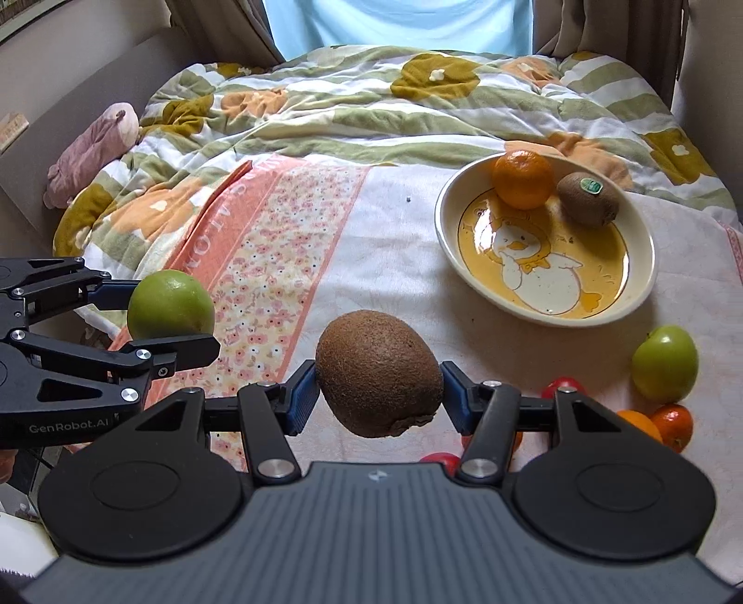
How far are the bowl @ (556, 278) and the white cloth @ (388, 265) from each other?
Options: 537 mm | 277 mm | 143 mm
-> 143 mm
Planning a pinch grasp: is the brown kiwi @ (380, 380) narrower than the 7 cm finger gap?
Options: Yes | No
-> Yes
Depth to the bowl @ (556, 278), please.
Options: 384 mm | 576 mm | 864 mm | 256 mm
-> 256 mm
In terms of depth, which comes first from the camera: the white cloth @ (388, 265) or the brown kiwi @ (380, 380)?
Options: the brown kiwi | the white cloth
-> the brown kiwi
